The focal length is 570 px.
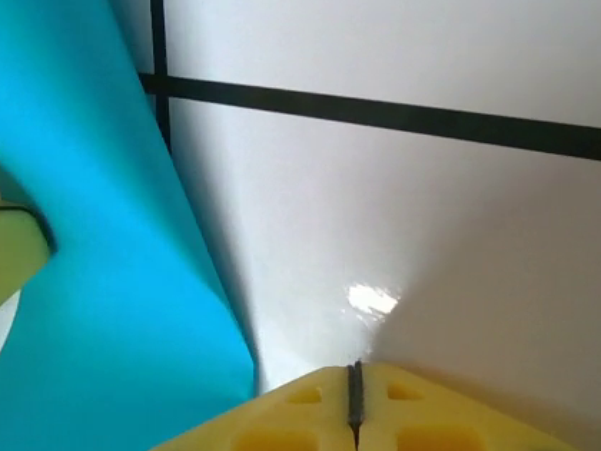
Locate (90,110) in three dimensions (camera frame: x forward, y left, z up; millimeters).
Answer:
(109, 40, 22)

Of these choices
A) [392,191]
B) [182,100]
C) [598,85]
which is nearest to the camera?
[598,85]

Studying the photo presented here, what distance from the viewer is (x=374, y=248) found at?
0.298 ft

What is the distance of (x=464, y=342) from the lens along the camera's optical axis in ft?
0.279

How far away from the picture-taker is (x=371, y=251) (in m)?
0.091

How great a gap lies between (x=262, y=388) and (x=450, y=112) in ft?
0.229

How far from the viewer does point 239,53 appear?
98mm

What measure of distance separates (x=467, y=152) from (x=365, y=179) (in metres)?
0.018

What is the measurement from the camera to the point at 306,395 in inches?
3.23

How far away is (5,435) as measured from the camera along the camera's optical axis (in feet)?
0.485

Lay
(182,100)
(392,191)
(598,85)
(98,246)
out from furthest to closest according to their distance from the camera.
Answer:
1. (98,246)
2. (182,100)
3. (392,191)
4. (598,85)

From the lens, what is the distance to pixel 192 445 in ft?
0.229

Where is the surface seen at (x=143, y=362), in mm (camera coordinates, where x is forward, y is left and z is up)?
(135, 36, -31)

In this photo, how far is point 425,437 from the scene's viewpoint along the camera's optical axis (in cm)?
7.2

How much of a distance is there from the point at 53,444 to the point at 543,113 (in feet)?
0.441

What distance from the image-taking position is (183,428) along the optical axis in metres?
0.129

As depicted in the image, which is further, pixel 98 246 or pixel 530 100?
pixel 98 246

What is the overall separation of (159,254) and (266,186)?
30 millimetres

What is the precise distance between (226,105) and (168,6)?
0.89 inches

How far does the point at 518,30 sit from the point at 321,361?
66mm

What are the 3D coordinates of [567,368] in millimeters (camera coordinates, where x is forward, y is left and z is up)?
(76, -37, -20)

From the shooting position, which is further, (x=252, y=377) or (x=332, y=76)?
(x=252, y=377)

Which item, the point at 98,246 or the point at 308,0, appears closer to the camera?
the point at 308,0
